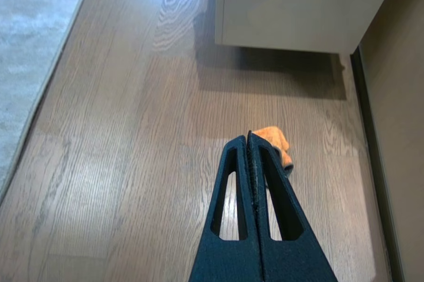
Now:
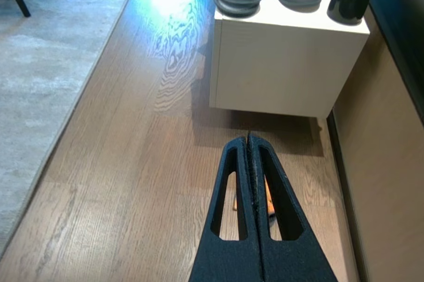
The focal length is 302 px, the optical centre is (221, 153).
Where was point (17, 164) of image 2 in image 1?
[3, 116]
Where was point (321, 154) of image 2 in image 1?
[343, 97]
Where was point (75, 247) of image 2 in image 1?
[72, 205]
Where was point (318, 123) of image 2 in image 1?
[341, 61]
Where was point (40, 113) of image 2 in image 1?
[24, 57]
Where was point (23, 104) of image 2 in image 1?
[3, 47]
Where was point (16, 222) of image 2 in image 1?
[7, 179]
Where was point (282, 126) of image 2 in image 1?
[299, 66]
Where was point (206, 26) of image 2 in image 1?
out of view
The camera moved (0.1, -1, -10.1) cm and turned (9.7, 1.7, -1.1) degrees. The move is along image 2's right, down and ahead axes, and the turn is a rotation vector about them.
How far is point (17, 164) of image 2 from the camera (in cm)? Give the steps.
Match in image 1: (3, 116)
Lens distortion: small
Without the rotation = (3, 116) rotated by (-9.7, -1.7, 1.1) degrees = (-9, 163)
Disparity in x = -9 - 17 = -26 px
Pixels from centre = -9 - 221 = -230 px
Depth = (focal length · move right - pixels from centre · move ahead) / disparity = (302 · 0.1 - (-230) · (-10.1)) / (-26) = (30.2 - 2323) / (-26) = -2292.8 / (-26) = 88.2 cm
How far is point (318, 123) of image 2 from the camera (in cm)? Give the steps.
Match in image 1: (341, 61)
Lens distortion: small
Without the rotation = (341, 61) rotated by (-9.7, -1.7, 1.1) degrees = (328, 117)
Disparity in x = 328 - 318 = 10 px
Pixels from centre = 328 - 221 = 107 px
Depth = (focal length · move right - pixels from centre · move ahead) / disparity = (302 · 0.1 - 107 · (-10.1)) / 10 = (30.2 - (-1080.7)) / 10 = 1110.9 / 10 = 111.1 cm
